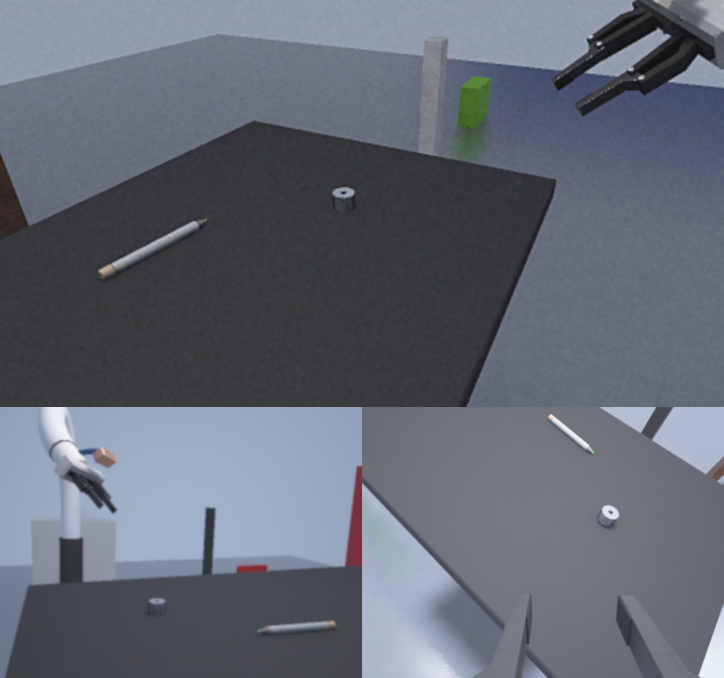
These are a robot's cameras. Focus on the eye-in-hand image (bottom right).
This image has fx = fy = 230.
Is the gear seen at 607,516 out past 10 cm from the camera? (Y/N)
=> Y
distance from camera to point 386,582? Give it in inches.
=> 42.1 in
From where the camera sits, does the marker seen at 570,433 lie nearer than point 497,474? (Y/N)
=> N
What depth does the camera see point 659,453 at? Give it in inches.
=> 20.5 in
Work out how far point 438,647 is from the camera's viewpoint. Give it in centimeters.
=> 97.2 cm
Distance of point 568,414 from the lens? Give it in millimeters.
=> 531 mm
